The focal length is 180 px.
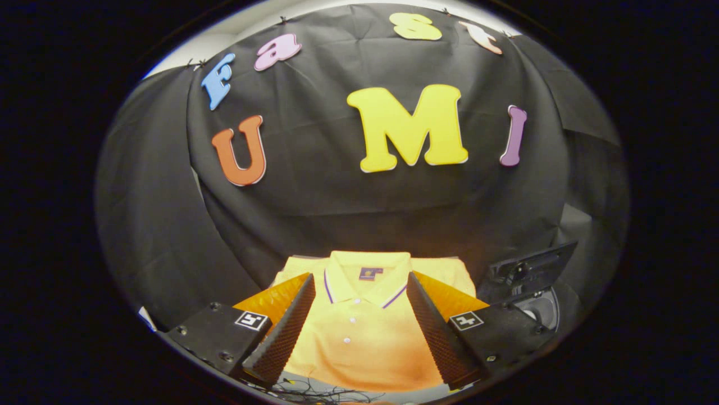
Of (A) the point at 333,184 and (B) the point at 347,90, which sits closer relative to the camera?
(B) the point at 347,90

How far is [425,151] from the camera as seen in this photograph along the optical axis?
518 mm

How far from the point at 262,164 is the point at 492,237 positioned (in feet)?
3.385

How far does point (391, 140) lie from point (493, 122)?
39.2cm

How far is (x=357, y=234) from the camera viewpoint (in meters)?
0.679

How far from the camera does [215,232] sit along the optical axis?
0.680 m

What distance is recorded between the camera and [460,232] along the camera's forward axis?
2.211 feet

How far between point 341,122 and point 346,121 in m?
0.014

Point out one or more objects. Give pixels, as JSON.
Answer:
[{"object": "washing machine", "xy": [531, 293]}, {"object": "small dark label", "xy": [370, 274]}, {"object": "folded yellow polo shirt", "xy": [360, 338]}]

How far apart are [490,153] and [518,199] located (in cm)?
30.6

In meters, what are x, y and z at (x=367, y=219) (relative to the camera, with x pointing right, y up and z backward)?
(0.011, -0.060, -0.648)

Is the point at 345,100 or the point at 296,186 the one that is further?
the point at 296,186

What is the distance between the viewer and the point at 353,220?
25.71 inches

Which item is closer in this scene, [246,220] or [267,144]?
[267,144]

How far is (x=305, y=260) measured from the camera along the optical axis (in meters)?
0.352

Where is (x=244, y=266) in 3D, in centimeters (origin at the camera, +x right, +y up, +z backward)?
(-69.0, -40.8, -81.0)

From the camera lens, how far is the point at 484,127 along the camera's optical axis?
0.461 meters

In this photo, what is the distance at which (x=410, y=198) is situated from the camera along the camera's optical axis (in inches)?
23.86
